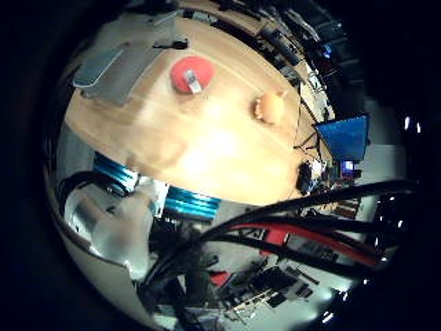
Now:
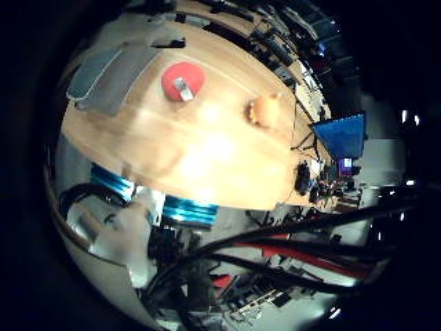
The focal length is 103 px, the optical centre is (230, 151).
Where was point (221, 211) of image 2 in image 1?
[222, 206]
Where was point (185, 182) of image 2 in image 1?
[189, 174]
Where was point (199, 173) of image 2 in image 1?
[203, 165]
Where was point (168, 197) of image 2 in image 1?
[171, 190]
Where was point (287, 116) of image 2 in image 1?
[291, 115]
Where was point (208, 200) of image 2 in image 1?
[211, 193]
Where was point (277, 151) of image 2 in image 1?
[280, 148]
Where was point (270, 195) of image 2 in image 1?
[271, 192]
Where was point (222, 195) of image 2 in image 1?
[225, 188]
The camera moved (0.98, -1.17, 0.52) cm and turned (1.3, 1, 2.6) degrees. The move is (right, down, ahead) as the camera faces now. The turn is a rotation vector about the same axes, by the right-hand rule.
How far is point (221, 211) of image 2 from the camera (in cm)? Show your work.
In image 1: (222, 206)
Lens distortion: too large to triangulate
Depth by eye: about 109.5 cm
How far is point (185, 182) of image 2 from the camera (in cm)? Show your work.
In image 1: (189, 174)
Lens distortion: small
Without the rotation = (189, 174) rotated by (-1.3, -1, -2.6) degrees = (188, 179)
Parallax in x = 188 - 185 = 3 px, too small to triangulate
Depth by eye: about 29.9 cm
